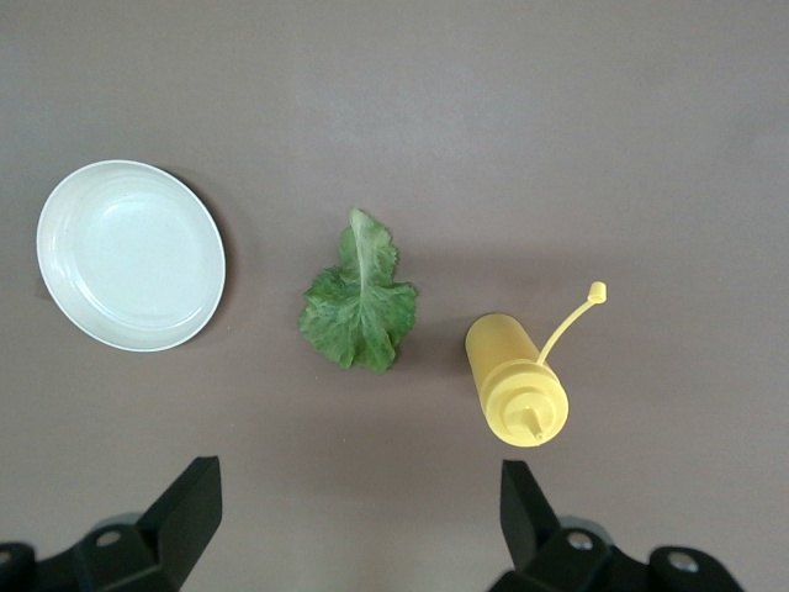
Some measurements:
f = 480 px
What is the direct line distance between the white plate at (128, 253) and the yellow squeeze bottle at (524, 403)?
about 43.2 centimeters
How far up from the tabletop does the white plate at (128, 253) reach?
about 1.8 centimeters
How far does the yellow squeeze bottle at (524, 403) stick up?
about 19.0 centimeters
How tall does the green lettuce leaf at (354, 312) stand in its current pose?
about 2.9 centimeters
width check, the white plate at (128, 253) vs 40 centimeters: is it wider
no
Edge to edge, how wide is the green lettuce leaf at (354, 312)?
about 11.1 centimeters
